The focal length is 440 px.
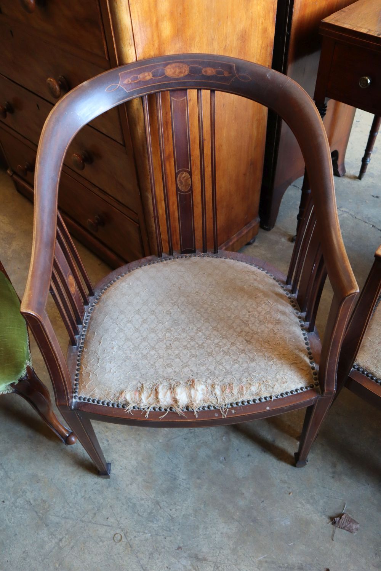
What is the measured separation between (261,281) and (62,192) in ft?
3.09

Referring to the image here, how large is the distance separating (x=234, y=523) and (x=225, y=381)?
480mm

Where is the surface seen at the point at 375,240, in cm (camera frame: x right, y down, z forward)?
(75, -19, 181)

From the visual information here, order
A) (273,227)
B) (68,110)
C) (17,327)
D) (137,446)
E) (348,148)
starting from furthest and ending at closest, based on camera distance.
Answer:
1. (348,148)
2. (273,227)
3. (137,446)
4. (17,327)
5. (68,110)

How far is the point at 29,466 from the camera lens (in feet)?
4.17

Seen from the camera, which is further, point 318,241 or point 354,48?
point 354,48

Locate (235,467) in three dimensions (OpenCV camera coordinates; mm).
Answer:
(125, 508, 1238)

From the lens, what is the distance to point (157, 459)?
1.27 m

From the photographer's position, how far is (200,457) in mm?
1264

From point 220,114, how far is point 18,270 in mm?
1044

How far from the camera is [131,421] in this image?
3.01 feet

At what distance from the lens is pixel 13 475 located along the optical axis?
125cm

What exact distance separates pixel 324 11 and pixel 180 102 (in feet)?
2.09

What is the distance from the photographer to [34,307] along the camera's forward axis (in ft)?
2.39

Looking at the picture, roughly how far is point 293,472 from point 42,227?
3.05ft

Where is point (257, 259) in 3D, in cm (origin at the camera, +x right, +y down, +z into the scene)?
(17, -7, 116)

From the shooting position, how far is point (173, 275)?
1.12 metres

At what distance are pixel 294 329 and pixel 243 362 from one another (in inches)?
5.9

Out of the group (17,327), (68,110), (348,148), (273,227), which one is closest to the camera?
(68,110)

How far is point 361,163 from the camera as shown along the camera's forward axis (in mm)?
2152

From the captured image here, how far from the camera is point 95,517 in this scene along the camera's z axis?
1.17m

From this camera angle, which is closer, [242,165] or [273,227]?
[242,165]

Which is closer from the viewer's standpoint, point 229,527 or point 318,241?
point 318,241
